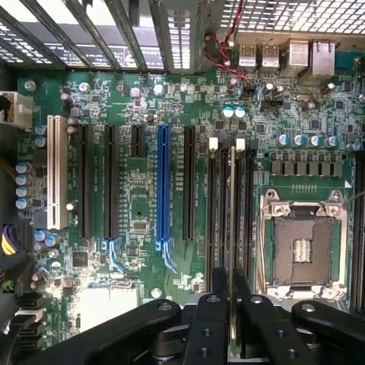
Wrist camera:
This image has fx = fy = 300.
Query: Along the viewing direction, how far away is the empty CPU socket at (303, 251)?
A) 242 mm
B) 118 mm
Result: A) 242 mm
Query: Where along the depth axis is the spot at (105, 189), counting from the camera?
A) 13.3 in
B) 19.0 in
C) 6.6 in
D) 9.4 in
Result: D) 9.4 in
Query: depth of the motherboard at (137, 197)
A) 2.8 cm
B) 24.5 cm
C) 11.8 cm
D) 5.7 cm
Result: B) 24.5 cm
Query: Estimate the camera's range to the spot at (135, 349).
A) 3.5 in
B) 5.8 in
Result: A) 3.5 in
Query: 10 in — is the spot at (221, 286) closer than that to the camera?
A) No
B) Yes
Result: B) Yes
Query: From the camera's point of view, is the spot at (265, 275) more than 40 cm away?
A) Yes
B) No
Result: B) No
